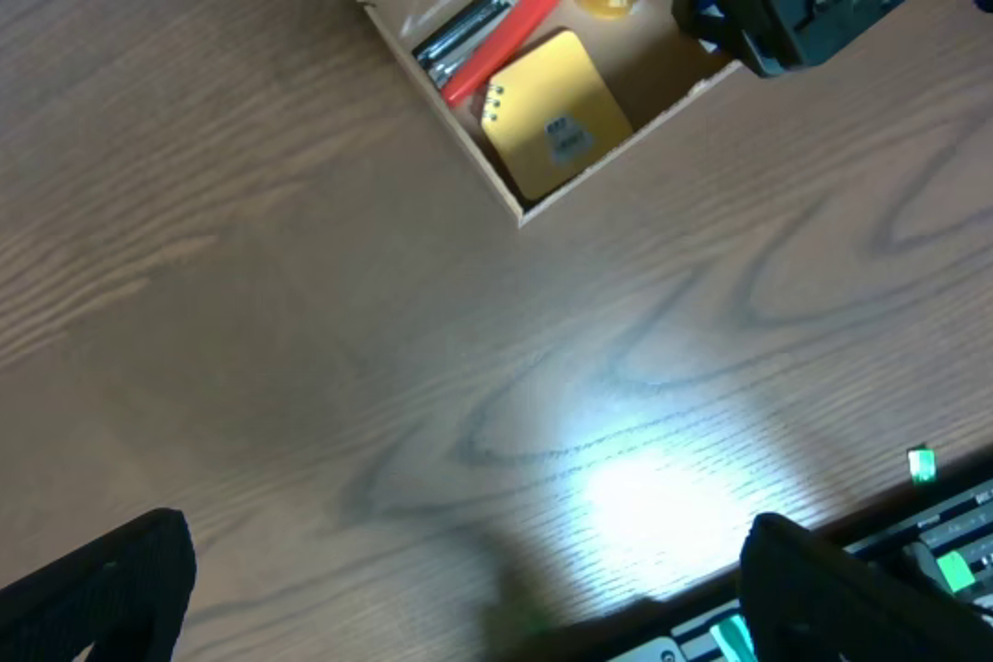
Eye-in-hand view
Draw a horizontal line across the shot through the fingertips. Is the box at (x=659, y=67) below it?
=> no
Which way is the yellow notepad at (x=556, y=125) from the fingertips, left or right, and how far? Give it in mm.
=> 60 mm right
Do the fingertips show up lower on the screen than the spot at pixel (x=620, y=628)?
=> no
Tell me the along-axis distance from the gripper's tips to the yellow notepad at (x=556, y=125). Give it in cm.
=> 32.3 cm
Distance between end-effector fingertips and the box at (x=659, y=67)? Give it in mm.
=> 369 mm
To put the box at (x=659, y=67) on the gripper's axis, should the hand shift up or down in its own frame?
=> up
